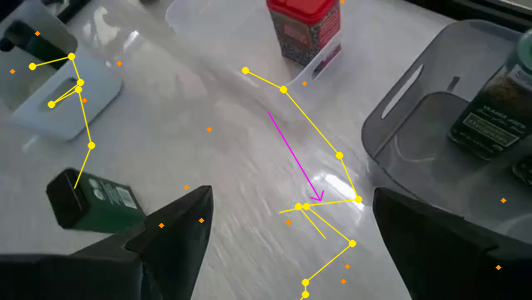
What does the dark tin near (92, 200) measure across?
The true width of the dark tin near (92, 200) is 6 cm.
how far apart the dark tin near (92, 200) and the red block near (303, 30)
Between the dark tin near (92, 200) and the red block near (303, 30), the distance is 26 cm.
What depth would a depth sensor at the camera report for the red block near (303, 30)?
The red block near (303, 30) has a depth from the camera of 26 cm.
